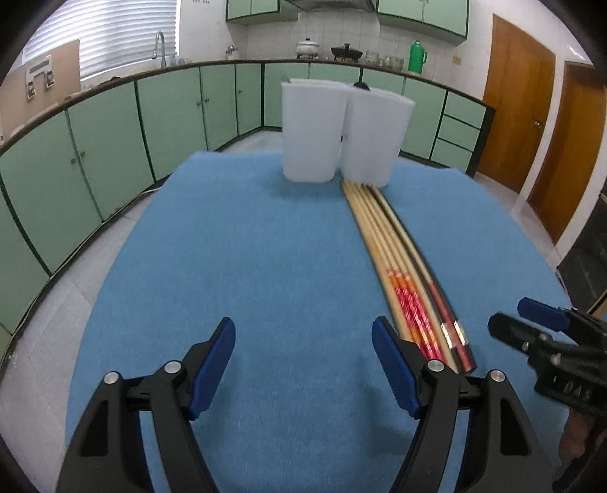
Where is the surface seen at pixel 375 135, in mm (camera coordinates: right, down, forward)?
(81, -138, 230)

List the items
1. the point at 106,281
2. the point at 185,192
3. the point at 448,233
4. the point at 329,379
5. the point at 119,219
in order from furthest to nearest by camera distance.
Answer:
the point at 119,219
the point at 185,192
the point at 448,233
the point at 106,281
the point at 329,379

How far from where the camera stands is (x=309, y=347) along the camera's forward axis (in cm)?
13.7

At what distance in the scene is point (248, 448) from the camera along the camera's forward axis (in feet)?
0.296

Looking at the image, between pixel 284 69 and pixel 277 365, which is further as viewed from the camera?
pixel 284 69

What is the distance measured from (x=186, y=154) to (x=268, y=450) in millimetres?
1696

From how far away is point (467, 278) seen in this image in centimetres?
18.2

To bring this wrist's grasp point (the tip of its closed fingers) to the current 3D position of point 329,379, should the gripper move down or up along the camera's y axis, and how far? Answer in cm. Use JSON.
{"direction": "down", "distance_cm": 3.7}

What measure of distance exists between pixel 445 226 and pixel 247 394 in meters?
0.260

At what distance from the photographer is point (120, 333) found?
0.126 m

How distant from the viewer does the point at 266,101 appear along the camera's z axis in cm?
192.2

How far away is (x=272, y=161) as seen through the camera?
32.4cm

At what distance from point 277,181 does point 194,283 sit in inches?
6.70

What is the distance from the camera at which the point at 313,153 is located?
0.247 m

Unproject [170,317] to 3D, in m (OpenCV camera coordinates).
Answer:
(-0.095, 0.043, 0.142)

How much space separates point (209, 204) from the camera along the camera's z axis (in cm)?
23.8

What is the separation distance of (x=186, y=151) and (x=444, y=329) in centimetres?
169.4

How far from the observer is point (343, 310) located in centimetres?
15.7

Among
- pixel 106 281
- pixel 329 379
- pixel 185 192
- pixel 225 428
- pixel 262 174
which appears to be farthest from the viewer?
pixel 262 174

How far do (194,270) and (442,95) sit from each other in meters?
2.118

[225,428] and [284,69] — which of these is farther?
[284,69]

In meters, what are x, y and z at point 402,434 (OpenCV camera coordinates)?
(0.057, 0.102, 0.096)

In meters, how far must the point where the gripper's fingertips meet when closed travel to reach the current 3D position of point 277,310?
0.030

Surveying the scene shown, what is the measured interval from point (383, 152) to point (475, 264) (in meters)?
0.165

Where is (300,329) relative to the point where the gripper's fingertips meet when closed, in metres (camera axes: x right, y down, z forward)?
(-0.002, 0.012, 0.015)

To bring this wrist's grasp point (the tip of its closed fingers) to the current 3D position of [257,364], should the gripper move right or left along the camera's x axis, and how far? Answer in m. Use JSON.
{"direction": "left", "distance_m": 0.028}

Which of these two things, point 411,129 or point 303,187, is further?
point 411,129
